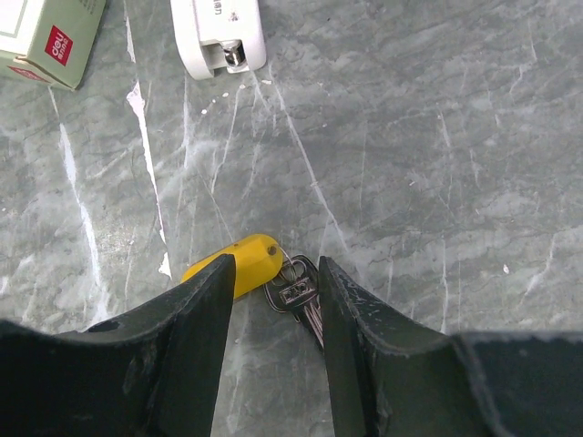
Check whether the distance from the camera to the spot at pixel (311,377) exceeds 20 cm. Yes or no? No
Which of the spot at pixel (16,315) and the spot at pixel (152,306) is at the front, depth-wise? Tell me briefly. The spot at pixel (152,306), by the look of it.
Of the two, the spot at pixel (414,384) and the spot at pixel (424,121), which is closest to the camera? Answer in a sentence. It looks like the spot at pixel (414,384) is nearer.
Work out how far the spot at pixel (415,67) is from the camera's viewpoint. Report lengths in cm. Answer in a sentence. Its depth is about 16.9 cm.
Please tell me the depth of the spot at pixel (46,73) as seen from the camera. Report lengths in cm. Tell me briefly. 15.7 cm, roughly.
